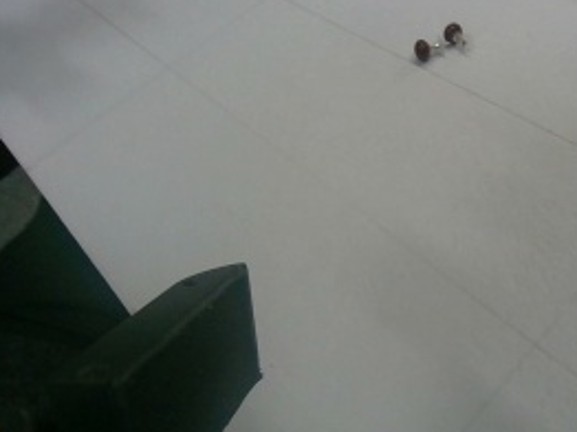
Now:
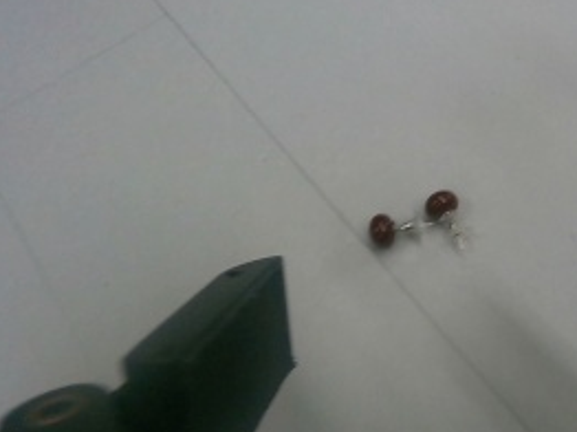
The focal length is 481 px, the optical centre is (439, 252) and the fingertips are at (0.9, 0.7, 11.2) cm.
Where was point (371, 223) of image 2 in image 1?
[415, 45]
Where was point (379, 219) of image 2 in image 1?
[420, 42]
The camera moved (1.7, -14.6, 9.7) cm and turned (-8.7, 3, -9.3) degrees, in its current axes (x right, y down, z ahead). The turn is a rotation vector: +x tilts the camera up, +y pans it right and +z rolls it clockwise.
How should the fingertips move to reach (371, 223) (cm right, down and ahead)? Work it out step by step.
In image 1: (415, 45)
Lens distortion: small
With the camera's turn undone = (415, 45) rotated by (8.7, -3, 9.3) degrees = (430, -52)
Shift in y = -52 - 223 = -275 px
Pixels from centre = -52 - 252 = -304 px
Depth = (focal length × move down - pixels from centre × move ahead) / shift = (481 × (-14.6) - (-304) × 9.7) / (-275) = (-7022.6 - (-2948.8)) / (-275) = -4073.8 / (-275) = 14.8 cm
Right of the camera = (x - centre x) × depth / focal length = (371 - 439) × 14.8 / 481 = -2.1 cm
Down from the camera = (y - centre y) × depth / focal length = (223 - 252) × 14.8 / 481 = -0.9 cm
Offset = (right, down, depth) - fingertips = (-2.1, -0.9, 14.8) - (0.9, 0.7, 11.2) = (-3.0, -1.6, 3.6) cm
Between the fingers? no
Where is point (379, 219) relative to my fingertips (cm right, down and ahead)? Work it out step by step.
In image 1: (420, 42)
Lens distortion: small
With the camera's turn undone = (420, 42) rotated by (8.7, -3, 9.3) degrees = (436, -55)
Shift in y = -55 - 219 = -274 px
Pixels from centre = -55 - 252 = -307 px
Depth = (focal length × move down - pixels from centre × move ahead) / shift = (481 × (-14.6) - (-307) × 9.7) / (-274) = (-7022.6 - (-2977.9)) / (-274) = -4044.7 / (-274) = 14.8 cm
Right of the camera = (x - centre x) × depth / focal length = (379 - 439) × 14.8 / 481 = -1.8 cm
Down from the camera = (y - centre y) × depth / focal length = (219 - 252) × 14.8 / 481 = -1.0 cm
Offset = (right, down, depth) - fingertips = (-1.8, -1.0, 14.8) - (0.9, 0.7, 11.2) = (-2.7, -1.7, 3.6) cm
Between the fingers? no
